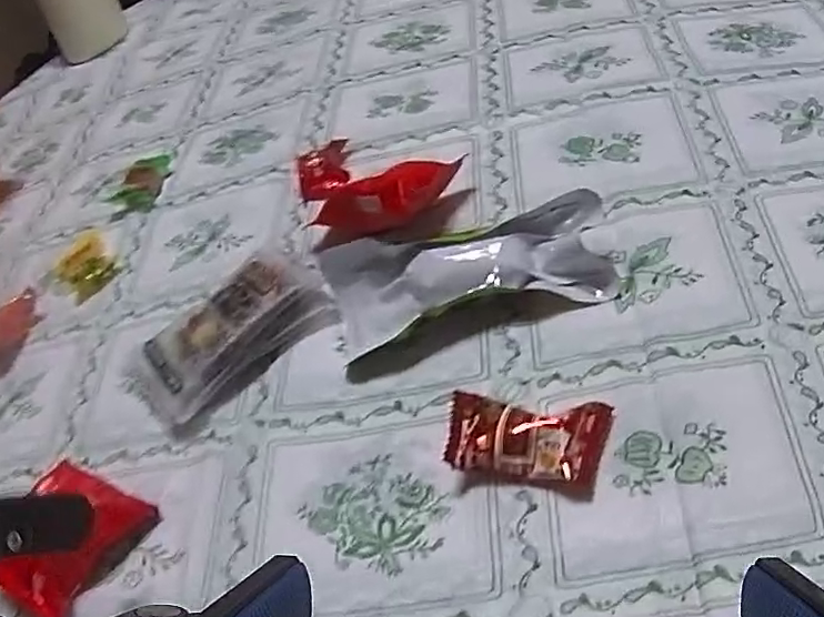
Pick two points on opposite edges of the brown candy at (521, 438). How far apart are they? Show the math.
Actual size ≈ 5.1 cm
Edges: (448, 429), (603, 450)
Size in pixels = √((603 − 448)² + (450 − 429)²) = 156 px
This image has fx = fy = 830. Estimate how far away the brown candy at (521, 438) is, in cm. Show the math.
Depth = focal length × actual size / size in pixels = 830 × 5.1 / 156 = 27.1 cm
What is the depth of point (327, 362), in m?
0.322
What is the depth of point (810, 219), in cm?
32.2
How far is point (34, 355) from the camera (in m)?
0.370
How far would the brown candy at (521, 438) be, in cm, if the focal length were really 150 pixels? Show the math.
Depth = focal length × actual size / size in pixels = 150 × 5.1 / 156 = 4.9 cm
